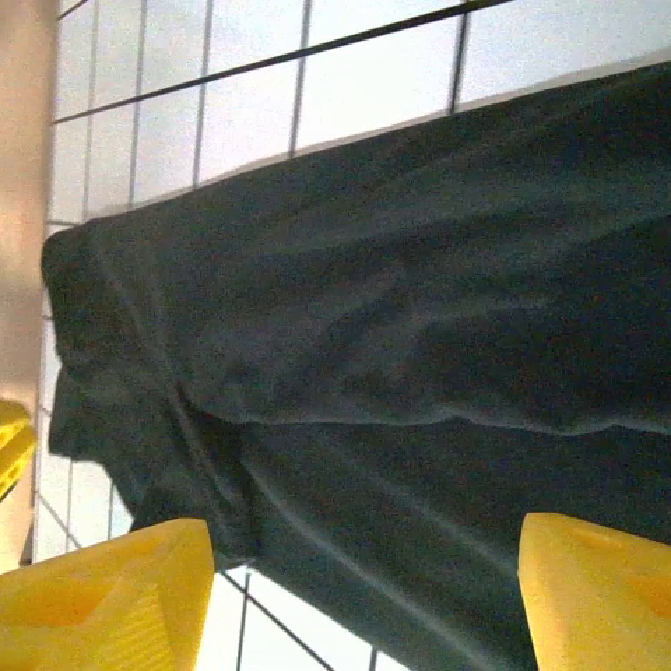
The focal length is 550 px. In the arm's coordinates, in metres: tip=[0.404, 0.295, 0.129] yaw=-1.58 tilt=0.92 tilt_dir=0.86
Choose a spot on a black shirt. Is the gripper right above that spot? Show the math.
Black shirt: pixel (466, 280)
Where the gripper would land: (612, 467)
Gap right in the picture: about -0.047 m
Gap up in the picture: about 0.064 m
Picture right, in the arm's axes = (cos(yaw), sin(yaw)) = (cos(-1.58), sin(-1.58)) = (-0.009, -1.000)
Picture up, in the arm's axes = (-sin(yaw), cos(yaw)) = (1.000, -0.009)
Move = gap right * picture right + gap up * picture up = -0.047 * (-0.009, -1.000) + 0.064 * (1.000, -0.009) = (0.064, 0.046) m
Target = tip + move = (0.404, 0.295) + (0.064, 0.046) = (0.468, 0.341) m
Length of the move = sqrt(0.064^2 + 0.046^2) = 0.079 m
Lined up (within 0.02 m)? 0.079 >= 0.02, so no
